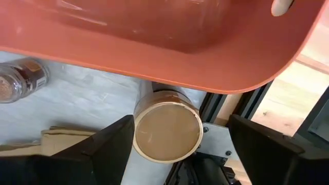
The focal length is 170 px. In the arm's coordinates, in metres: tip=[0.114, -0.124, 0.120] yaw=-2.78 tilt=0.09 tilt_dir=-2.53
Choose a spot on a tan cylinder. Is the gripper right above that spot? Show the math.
Tan cylinder: at (167, 130)
Where the gripper would land: (178, 107)
Gap right in the image ~ -0.009 m
Gap up in the image ~ -0.020 m
Image right, in the arm's axes = (cos(yaw), sin(yaw)) = (cos(-2.78), sin(-2.78)) = (-0.935, -0.354)
Image up, in the arm's axes = (-sin(yaw), cos(yaw)) = (0.354, -0.935)
Move = gap right * image right + gap up * image up = -0.009 * (-0.935, -0.354) + (-0.020) * (0.354, -0.935) = (0.001, 0.022) m
Target = tip + move = (0.114, -0.124) + (0.001, 0.022) = (0.115, -0.102) m
Distance to move = sqrt(0.001**2 + 0.022**2) = 0.022 m
Lined up (within 0.02 m)? 0.022 >= 0.02, so no
